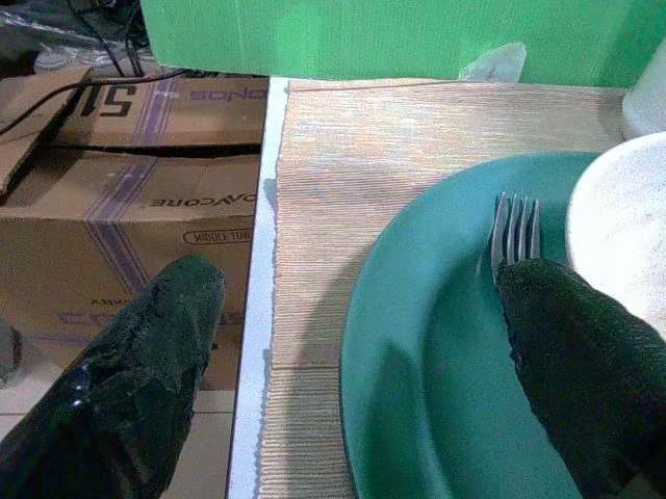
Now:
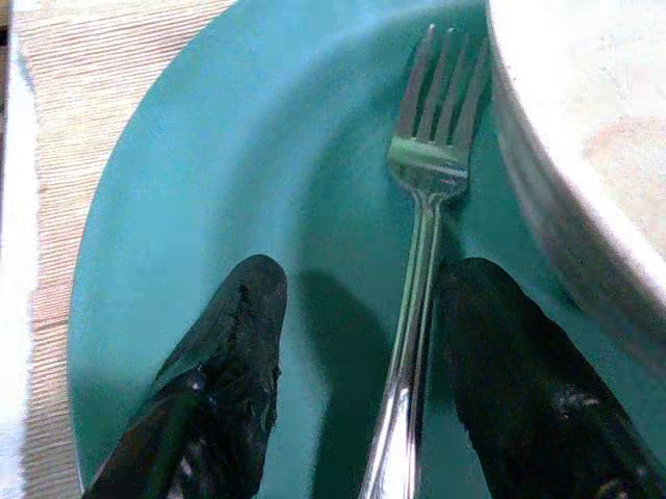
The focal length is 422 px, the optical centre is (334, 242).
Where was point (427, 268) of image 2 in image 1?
hidden
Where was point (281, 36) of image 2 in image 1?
[463, 200]
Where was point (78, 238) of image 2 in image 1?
[299, 313]
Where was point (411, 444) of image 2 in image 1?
out of view
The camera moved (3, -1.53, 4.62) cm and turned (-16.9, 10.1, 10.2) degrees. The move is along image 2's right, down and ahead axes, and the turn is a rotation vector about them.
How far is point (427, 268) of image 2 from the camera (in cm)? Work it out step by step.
In image 1: hidden, so can't triangulate
Estimated depth ≈ 10.8 cm
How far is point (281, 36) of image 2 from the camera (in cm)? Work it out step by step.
In image 1: (463, 200)
Lens distortion: small
Without the rotation = (463, 200) rotated by (16.9, -10.1, -10.2) degrees = (371, 54)
Disparity in x = 371 − 281 = 90 px
Pixels from centre = 371 − 334 = 37 px
Depth = (focal length × move right − pixels from centre × move ahead) ÷ disparity = (422 × 3 − 37 × 4.62) ÷ 90 = (1266 − 170.94) ÷ 90 = 1095.06 ÷ 90 = 12.2 cm
